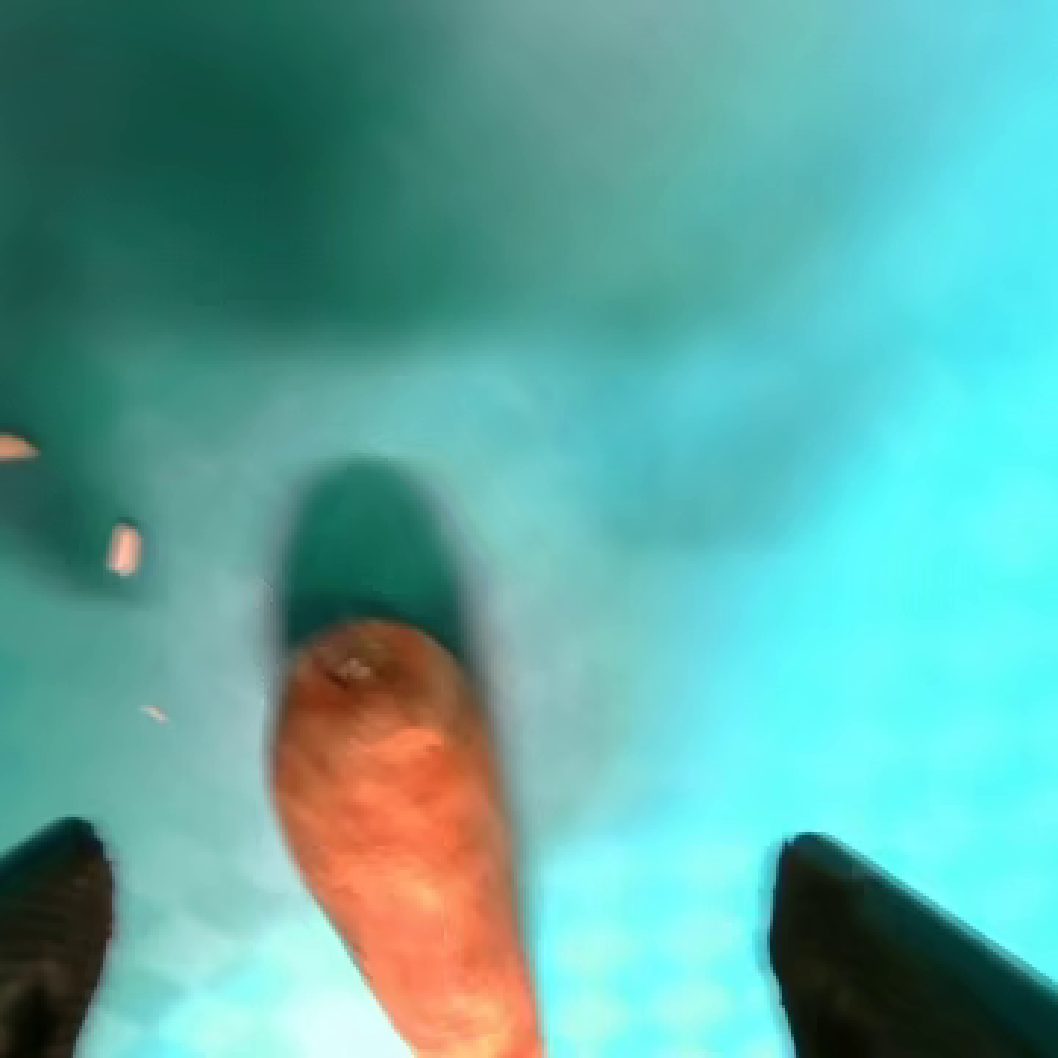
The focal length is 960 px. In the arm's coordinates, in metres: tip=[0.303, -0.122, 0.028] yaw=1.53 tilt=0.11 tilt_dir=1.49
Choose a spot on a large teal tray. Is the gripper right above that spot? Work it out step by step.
Large teal tray: at (836, 312)
Going straight down, the gripper lands at: (420, 765)
Error right in the image ≈ 0.048 m
Error up in the image ≈ 0.047 m
Image right, in the arm's axes = (cos(yaw), sin(yaw)) = (cos(1.53), sin(1.53)) = (0.041, 0.999)
Image up, in the arm's axes = (-sin(yaw), cos(yaw)) = (-0.999, 0.041)
Move = error right · image right + error up · image up = 0.048 · (0.041, 0.999) + 0.047 · (-0.999, 0.041) = (-0.045, 0.050) m
New position = tip + move = (0.303, -0.122) + (-0.045, 0.050) = (0.258, -0.072) m
Distance to move = √((-0.045)² + 0.050²) = 0.067 m
Lined up (within 0.02 m)? 0.067 ≥ 0.02, so no
